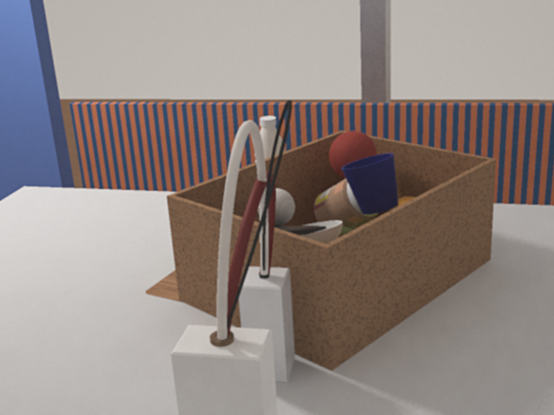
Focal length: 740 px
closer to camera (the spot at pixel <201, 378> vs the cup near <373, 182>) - the spot at pixel <201, 378>
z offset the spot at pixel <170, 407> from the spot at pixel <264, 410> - 16.8 centimeters
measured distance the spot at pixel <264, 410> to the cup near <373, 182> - 47.7 centimeters
